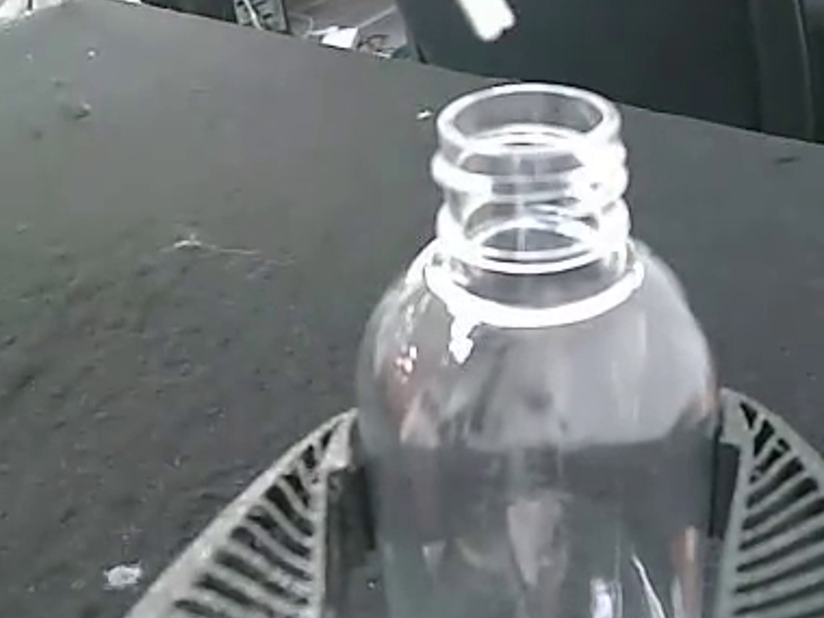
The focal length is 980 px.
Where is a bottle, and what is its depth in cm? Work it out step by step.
Location: (538, 393)
Edges: (363, 445), (712, 445)
Apparent size = 712 − 363 = 349 px
Real size ≈ 4.2 cm
Distance = focal length × real size / apparent size = 980 × 4.2 / 349 = 11.8 cm
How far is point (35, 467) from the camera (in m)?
0.34
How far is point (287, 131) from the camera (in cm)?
54.1
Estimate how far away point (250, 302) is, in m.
0.41
